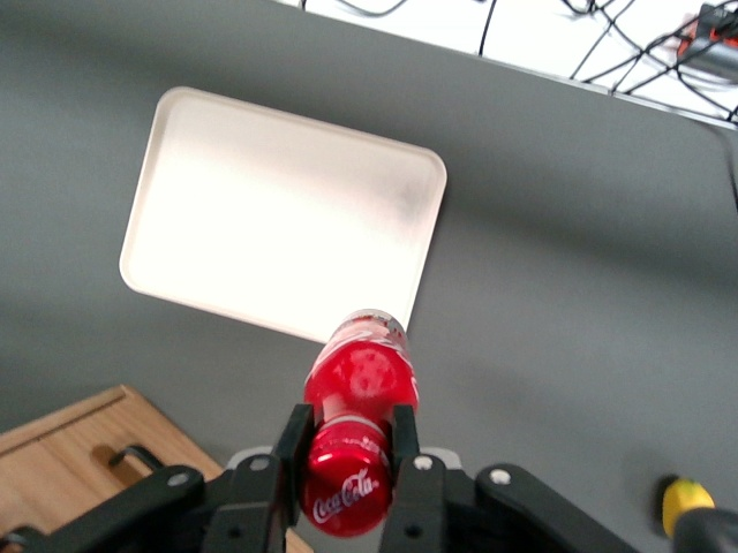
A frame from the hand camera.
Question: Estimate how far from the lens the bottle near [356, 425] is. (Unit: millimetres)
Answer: I'd say 128mm.

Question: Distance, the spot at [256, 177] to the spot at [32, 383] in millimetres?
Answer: My estimate is 407mm.

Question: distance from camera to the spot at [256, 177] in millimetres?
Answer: Roughly 570mm.

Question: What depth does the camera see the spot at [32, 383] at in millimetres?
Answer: I'd say 587mm.

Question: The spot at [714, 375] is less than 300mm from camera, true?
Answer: No

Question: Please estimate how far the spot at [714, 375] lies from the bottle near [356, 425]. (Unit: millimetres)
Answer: I'd say 621mm.

